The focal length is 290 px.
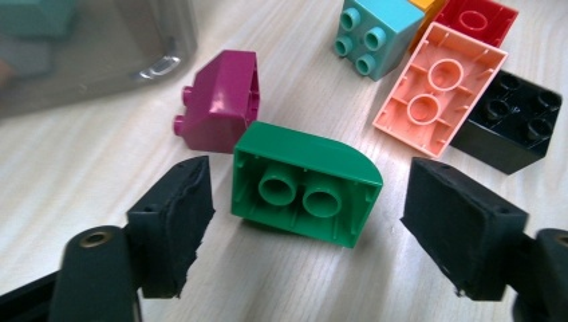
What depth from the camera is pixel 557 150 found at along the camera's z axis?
135mm

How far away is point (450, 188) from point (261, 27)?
0.448 ft

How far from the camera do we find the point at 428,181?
0.083 m

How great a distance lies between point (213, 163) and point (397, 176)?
0.270 feet

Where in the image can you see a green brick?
(304,187)

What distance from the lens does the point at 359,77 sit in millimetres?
152

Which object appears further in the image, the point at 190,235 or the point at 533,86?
the point at 533,86

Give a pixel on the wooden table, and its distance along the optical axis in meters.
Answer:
[81,175], 0.128 meters

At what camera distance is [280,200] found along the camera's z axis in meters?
0.086

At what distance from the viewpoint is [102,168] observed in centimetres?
12.9

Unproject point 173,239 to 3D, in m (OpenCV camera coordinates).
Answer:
(-0.025, 0.018, 0.067)

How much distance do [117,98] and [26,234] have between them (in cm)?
7.0

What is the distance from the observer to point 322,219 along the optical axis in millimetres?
97

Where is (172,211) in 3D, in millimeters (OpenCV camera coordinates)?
(-26, 12, 66)

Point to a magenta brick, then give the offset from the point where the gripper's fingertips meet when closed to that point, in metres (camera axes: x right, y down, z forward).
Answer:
[221, 101], offset (-0.033, -0.030, -0.001)

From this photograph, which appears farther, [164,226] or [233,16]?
[233,16]

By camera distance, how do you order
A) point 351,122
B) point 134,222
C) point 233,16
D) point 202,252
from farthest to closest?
point 233,16 > point 351,122 > point 202,252 > point 134,222

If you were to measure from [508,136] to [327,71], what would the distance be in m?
0.085

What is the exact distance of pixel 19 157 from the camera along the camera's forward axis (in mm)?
131

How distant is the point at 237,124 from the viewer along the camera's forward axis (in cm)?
11.4
